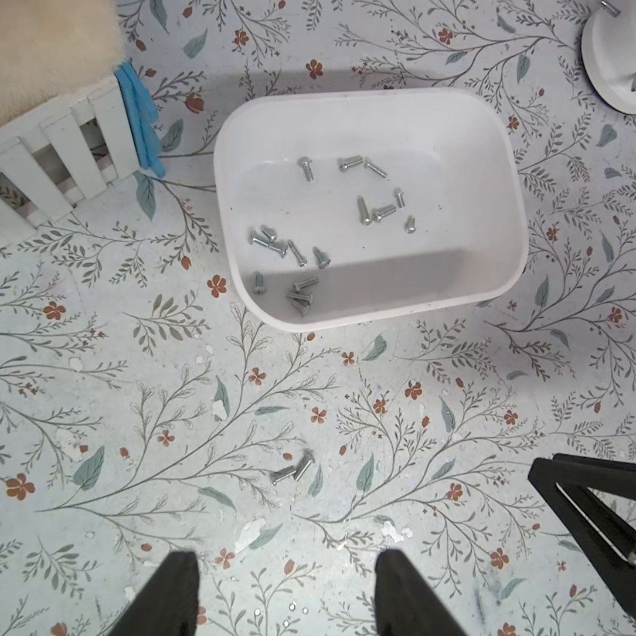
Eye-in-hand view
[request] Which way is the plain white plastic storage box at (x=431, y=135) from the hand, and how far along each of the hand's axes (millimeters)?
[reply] right by 122, up by 89, forward by 326
